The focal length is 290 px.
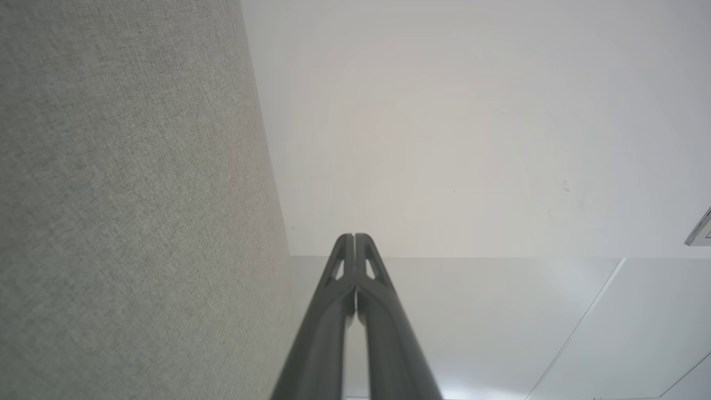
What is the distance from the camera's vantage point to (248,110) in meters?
0.31

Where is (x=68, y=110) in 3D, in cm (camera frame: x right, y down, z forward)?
(-12.9, -4.0, 11.9)

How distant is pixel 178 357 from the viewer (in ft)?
0.65

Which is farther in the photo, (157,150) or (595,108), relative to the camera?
(595,108)

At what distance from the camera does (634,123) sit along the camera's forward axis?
0.50 metres

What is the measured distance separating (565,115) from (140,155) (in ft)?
2.09

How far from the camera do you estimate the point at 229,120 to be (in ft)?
0.88

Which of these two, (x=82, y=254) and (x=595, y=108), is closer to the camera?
(x=82, y=254)

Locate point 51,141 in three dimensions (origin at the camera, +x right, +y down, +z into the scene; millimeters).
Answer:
(-130, -25, 113)

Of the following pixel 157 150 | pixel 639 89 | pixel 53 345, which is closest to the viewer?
pixel 53 345

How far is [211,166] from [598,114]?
643 mm

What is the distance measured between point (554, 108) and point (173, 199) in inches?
23.99

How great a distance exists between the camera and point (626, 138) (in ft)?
1.69

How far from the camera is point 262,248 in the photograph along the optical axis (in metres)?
0.35

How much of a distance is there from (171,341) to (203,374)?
0.06 metres

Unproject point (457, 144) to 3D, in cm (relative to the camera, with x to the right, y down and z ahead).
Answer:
(20.4, -11.4, 56.3)

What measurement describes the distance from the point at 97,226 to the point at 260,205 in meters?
0.21

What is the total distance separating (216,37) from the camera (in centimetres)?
24.2

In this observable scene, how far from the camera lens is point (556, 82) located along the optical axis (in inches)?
18.89

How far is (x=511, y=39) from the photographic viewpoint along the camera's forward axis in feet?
1.48

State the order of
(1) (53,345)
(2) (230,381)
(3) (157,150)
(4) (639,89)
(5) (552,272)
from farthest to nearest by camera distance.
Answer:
(5) (552,272) > (4) (639,89) > (2) (230,381) > (3) (157,150) > (1) (53,345)

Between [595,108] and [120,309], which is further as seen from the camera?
[595,108]

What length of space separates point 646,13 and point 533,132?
241 mm
